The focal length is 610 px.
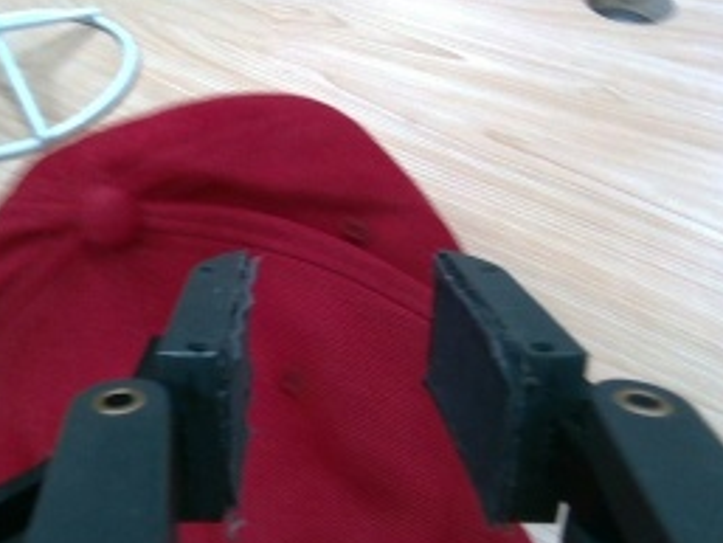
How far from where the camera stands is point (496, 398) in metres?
0.079

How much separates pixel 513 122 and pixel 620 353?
12.8 centimetres

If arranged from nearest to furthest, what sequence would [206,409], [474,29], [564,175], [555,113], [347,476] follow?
[206,409] → [347,476] → [564,175] → [555,113] → [474,29]

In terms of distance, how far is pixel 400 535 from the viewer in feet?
0.423

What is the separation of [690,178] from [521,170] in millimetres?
71

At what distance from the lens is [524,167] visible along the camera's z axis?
284mm

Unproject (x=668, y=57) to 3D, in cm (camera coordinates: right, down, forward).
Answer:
(16.1, -11.4, 34.2)

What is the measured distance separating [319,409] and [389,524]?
3.1 centimetres

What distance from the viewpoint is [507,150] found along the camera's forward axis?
29.1 cm

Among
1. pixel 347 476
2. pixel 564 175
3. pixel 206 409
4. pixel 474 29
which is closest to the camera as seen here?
pixel 206 409

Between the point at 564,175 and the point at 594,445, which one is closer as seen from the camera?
the point at 594,445

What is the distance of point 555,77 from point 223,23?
0.620ft

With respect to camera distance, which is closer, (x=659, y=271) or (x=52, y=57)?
(x=659, y=271)

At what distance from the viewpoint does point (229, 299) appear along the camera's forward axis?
7.7cm

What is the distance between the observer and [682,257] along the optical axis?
0.254m

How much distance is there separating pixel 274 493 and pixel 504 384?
83 mm

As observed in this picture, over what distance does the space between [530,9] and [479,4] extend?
1.15 inches

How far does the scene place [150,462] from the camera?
56 millimetres

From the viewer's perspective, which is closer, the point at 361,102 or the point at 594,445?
the point at 594,445

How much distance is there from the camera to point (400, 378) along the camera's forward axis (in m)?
0.149

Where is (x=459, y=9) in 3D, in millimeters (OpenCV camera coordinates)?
(57, -156, 369)

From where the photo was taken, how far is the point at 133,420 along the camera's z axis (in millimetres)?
62

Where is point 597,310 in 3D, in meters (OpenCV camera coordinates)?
(0.086, 0.014, 0.236)
